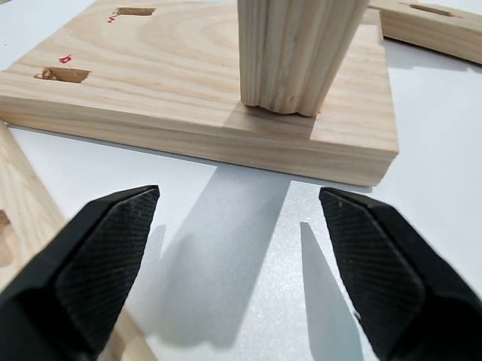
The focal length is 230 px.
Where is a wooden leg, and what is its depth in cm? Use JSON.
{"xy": [295, 41], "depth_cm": 8.4}
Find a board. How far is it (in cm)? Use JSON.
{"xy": [144, 80], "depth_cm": 13.3}
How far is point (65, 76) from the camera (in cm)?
14.8
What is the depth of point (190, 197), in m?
0.122
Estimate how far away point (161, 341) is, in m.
0.089
